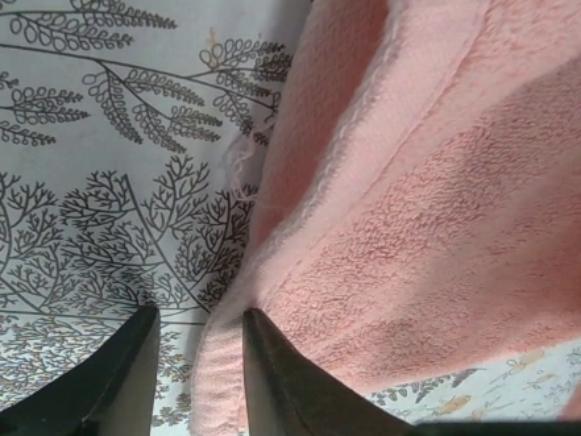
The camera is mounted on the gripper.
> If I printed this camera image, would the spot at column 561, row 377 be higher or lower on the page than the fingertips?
lower
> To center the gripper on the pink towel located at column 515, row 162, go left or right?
right
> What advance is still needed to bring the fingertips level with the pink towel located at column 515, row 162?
around 2.4 centimeters
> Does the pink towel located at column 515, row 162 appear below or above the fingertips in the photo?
above
